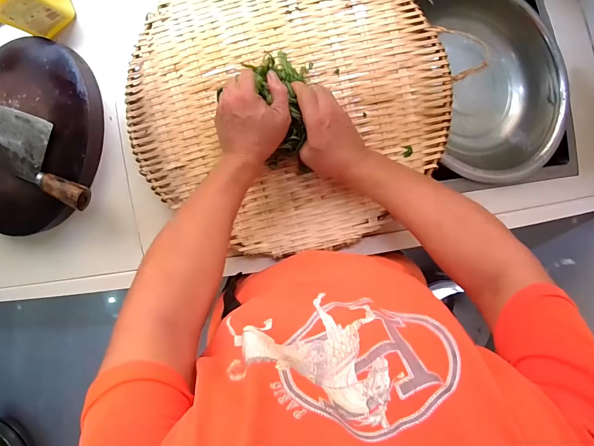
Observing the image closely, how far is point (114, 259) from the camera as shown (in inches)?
22.64

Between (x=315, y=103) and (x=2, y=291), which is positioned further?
(x=2, y=291)

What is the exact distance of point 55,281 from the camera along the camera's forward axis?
57.8 centimetres

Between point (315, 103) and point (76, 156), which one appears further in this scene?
point (76, 156)

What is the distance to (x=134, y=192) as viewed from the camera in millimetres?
573

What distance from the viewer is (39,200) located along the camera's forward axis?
50.8 centimetres

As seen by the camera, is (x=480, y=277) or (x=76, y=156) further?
(x=76, y=156)

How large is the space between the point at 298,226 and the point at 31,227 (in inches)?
17.91

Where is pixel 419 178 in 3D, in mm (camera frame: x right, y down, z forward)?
(147, -53, 429)

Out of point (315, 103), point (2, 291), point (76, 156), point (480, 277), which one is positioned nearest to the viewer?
point (480, 277)

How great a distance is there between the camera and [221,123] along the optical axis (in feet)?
1.557

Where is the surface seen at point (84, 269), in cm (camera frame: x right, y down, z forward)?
(-37.0, 8.0, 57.5)

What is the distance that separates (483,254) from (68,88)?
627 millimetres

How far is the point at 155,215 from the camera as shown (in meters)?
0.576

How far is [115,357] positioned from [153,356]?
0.122 ft

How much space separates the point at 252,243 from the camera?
55.7 cm

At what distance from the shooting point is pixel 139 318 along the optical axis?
0.306 meters

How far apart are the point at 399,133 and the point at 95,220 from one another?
0.517m

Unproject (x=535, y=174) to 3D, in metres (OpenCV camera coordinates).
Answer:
(0.428, -0.088, 0.564)

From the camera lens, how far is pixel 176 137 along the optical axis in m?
0.550

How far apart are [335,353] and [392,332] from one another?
0.162 feet

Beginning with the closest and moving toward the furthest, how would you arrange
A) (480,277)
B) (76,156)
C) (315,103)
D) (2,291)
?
(480,277) < (315,103) < (76,156) < (2,291)

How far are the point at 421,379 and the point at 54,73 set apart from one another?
65.1cm
